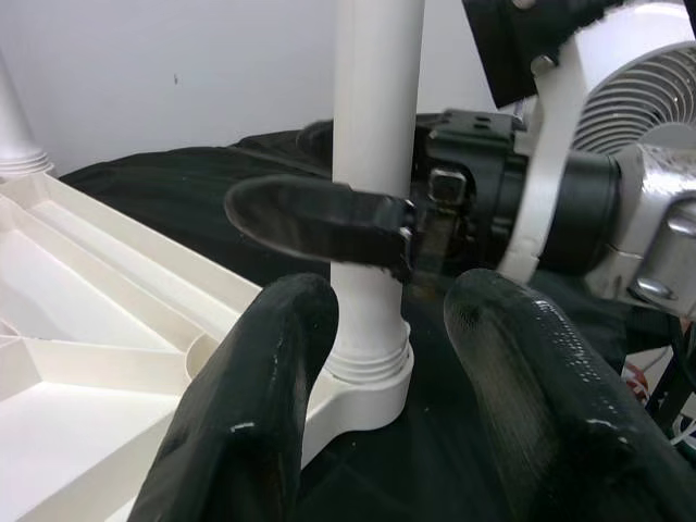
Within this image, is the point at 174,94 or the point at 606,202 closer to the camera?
the point at 606,202

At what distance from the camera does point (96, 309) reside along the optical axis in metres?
0.293

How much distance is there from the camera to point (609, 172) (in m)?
0.144

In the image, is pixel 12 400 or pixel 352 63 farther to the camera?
pixel 12 400

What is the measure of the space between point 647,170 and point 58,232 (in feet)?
1.312

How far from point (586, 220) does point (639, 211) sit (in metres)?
0.015

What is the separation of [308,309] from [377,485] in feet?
0.521

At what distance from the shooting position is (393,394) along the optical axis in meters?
0.235

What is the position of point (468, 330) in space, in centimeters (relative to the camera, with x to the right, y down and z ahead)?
(2.3, 1.4, 8.8)

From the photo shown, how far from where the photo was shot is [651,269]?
141 mm

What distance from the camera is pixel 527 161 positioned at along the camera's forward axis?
0.143m

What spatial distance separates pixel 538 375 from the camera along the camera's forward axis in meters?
0.062

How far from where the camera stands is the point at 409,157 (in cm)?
17.3

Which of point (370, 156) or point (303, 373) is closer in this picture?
point (303, 373)

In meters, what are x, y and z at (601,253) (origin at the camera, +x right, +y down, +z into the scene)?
(0.084, -0.002, 0.147)

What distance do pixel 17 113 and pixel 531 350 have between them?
64.5 cm

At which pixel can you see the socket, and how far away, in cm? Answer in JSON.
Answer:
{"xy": [363, 380], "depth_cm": 23.1}

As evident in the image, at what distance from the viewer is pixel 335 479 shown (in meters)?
0.209
